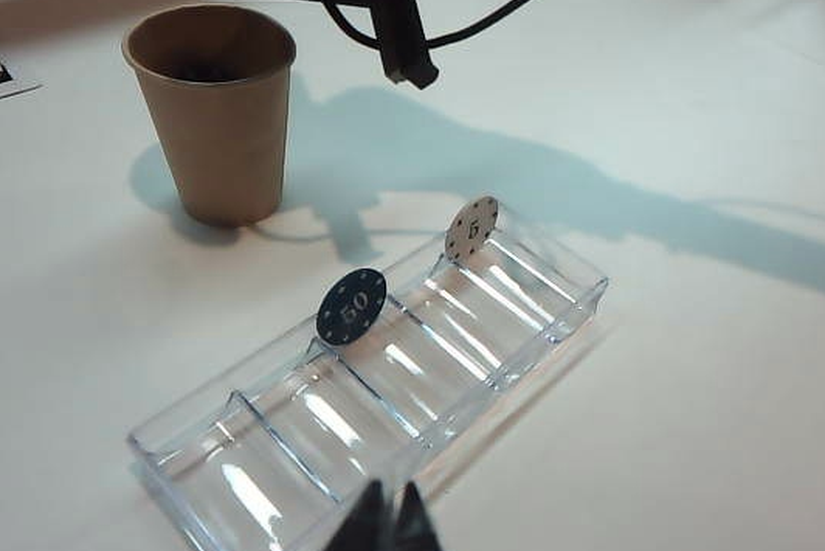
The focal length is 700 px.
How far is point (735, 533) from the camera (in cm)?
27.6
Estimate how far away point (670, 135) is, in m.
0.476
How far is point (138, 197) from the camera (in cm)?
37.4
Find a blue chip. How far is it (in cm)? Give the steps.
Pixel: (349, 308)
Opposite edges: (324, 339), (379, 273)
Size in pixels = sqrt((379 - 324)^2 + (339 - 273)^2) = 86 px
Physical size: about 3.7 cm
Distance = focal length * physical size / size in pixels = 700 * 3.7 / 86 = 30.1 cm
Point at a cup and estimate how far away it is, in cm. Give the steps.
Pixel: (208, 62)
Opposite edges: (191, 4), (272, 211)
Size in pixels = sqrt((272 - 191)^2 + (211 - 4)^2) = 222 px
Physical size: about 10.8 cm
Distance = focal length * physical size / size in pixels = 700 * 10.8 / 222 = 34.1 cm
